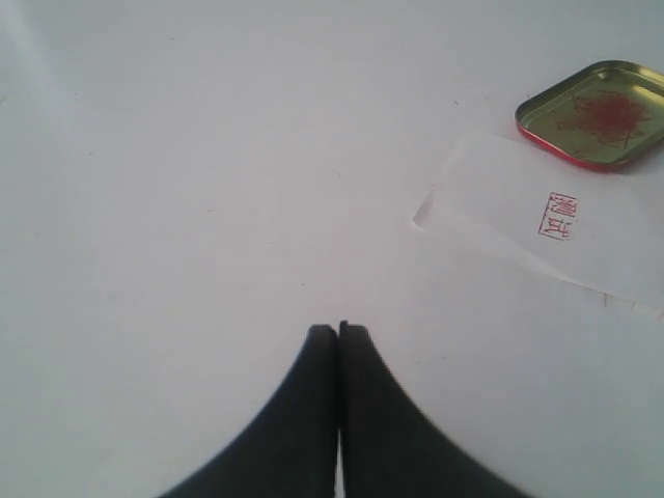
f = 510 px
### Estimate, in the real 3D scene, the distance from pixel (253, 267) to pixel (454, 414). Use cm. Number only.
12.9

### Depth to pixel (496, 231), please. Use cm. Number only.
30.0

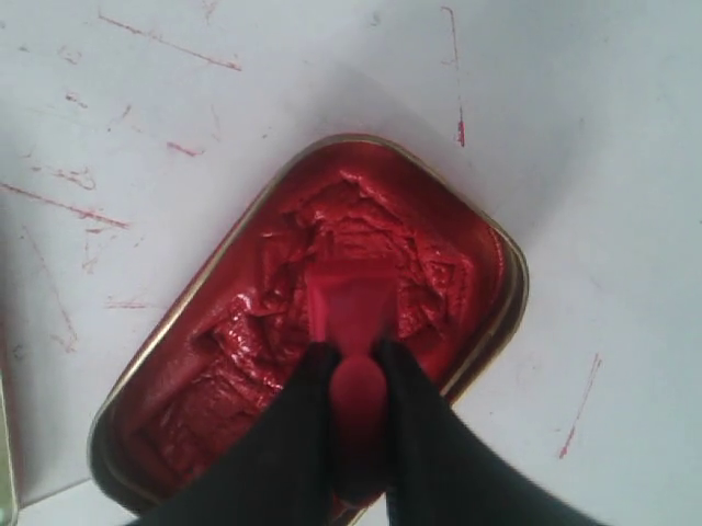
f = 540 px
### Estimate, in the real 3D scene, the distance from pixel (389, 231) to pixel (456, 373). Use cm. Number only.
5.0

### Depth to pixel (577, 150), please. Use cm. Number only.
17.2

